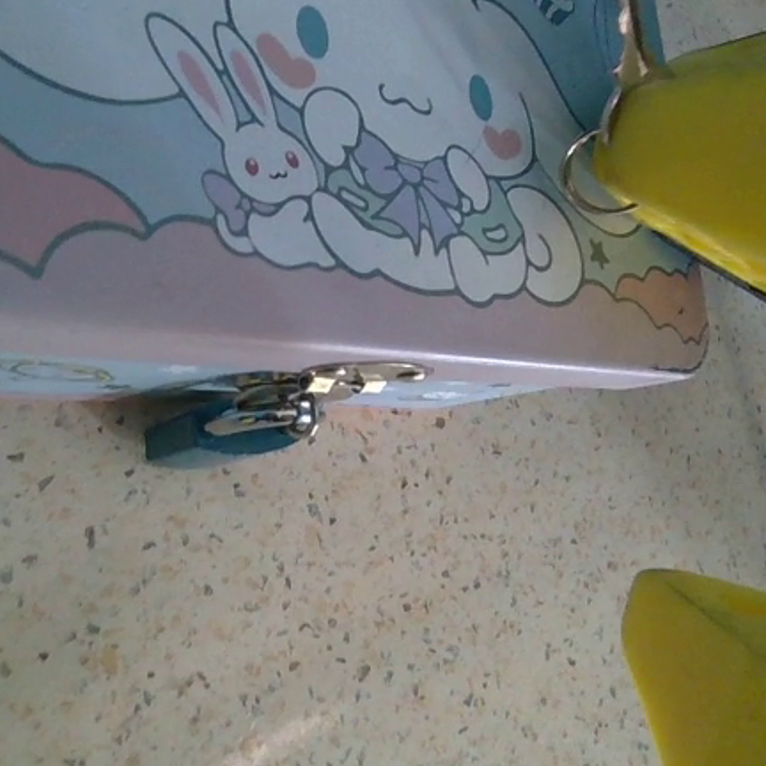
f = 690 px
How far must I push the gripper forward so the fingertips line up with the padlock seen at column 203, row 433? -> It's 41 mm.
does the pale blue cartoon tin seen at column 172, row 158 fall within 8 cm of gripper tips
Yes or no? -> yes
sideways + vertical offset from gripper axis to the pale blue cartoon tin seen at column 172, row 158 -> It's 16 mm to the left and 56 mm up in the gripper's frame.
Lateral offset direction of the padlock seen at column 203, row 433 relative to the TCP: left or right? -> That's left.
